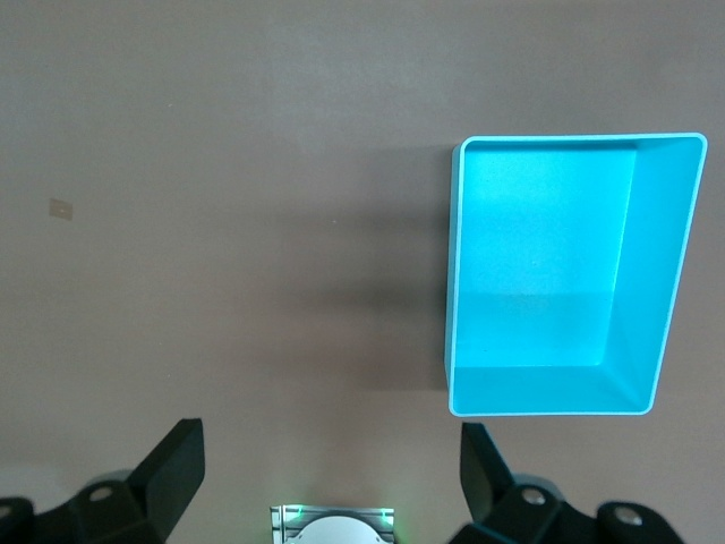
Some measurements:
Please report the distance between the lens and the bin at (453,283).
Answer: 0.486 m.
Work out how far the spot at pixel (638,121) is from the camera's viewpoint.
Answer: 0.511 m.
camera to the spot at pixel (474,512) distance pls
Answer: 0.129 m.
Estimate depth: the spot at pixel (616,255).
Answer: 0.560 m.
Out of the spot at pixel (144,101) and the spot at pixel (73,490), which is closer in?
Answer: The spot at pixel (144,101).
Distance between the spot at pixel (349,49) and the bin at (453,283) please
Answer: 0.290 m.
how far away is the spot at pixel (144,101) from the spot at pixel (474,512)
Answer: 0.559 m.
